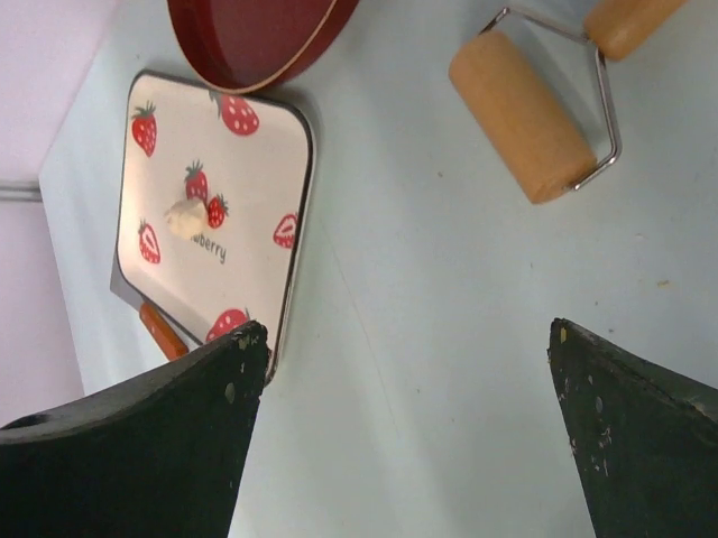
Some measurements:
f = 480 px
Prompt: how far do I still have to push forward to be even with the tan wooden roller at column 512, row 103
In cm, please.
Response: 14.3

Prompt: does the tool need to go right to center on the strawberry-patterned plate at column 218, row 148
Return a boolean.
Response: false

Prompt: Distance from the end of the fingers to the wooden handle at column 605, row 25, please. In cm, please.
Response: 18.0

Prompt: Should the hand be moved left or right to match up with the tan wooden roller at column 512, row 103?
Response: right

